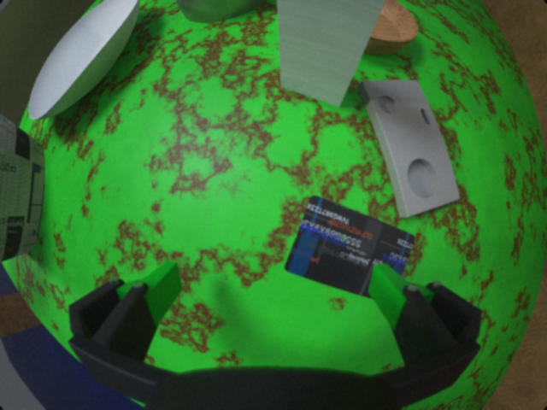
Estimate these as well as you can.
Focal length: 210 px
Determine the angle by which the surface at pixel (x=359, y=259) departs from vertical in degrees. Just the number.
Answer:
90
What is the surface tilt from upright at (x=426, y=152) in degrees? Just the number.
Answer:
90
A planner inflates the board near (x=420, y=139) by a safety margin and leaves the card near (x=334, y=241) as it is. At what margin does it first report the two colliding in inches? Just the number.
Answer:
0.3
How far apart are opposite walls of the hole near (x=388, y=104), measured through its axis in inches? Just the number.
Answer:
0.6
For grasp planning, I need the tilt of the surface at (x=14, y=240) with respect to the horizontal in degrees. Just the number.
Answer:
79
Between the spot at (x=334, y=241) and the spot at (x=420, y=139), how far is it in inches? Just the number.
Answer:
4.0
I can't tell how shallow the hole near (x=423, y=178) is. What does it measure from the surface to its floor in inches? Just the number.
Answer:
0.3
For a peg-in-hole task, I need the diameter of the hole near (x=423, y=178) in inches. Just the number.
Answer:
1.1
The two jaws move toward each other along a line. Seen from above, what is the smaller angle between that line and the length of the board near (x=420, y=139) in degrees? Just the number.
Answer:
77
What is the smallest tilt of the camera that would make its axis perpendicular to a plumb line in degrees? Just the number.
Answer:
85
